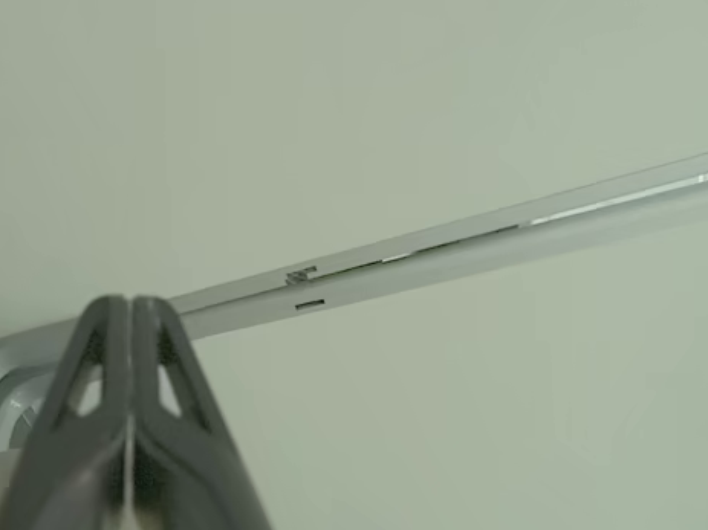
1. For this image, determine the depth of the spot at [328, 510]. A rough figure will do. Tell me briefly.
It's roughly 117 cm from the lens.
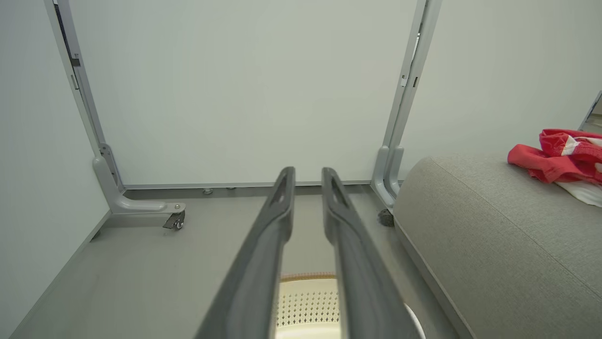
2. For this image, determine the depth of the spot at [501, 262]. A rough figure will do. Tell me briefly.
It's roughly 38 cm from the lens.
